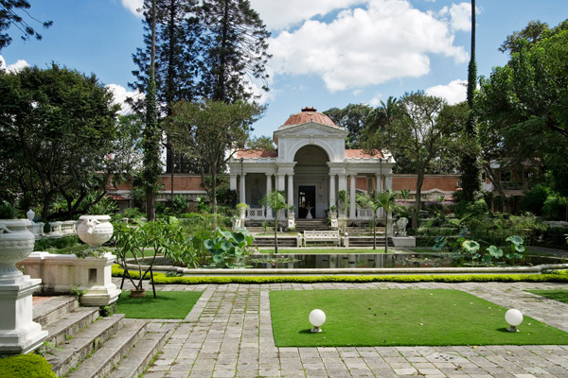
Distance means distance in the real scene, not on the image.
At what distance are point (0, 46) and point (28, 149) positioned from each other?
11.8m

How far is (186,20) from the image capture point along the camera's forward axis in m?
38.8

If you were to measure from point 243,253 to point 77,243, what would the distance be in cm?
914

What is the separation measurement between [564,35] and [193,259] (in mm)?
17336

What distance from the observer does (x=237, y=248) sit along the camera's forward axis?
49.0ft

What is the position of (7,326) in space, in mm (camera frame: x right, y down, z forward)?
(-2413, 1200, 3803)

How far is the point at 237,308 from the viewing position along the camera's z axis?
29.9 feet

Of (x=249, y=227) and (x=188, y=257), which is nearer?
(x=188, y=257)

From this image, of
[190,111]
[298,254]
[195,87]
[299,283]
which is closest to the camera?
[299,283]

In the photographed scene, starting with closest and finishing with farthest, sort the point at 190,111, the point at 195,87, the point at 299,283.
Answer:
the point at 299,283, the point at 190,111, the point at 195,87

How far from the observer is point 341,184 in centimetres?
3070

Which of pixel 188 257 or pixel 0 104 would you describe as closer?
pixel 188 257

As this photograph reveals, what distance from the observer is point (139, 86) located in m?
36.7

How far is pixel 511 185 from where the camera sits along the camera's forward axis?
36719 millimetres

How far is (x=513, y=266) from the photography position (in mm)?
15258

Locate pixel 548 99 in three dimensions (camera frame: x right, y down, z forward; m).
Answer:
(11.52, -3.90, 19.00)

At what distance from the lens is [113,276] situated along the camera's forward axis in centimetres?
1270

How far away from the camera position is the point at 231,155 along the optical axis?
29156 mm

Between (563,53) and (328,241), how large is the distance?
13127 mm

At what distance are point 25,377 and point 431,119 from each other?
25.6 meters

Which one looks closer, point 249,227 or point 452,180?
point 249,227

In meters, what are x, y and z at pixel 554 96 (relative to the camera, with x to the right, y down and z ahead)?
(11.58, -3.96, 18.70)

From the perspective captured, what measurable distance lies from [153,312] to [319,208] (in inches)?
1009
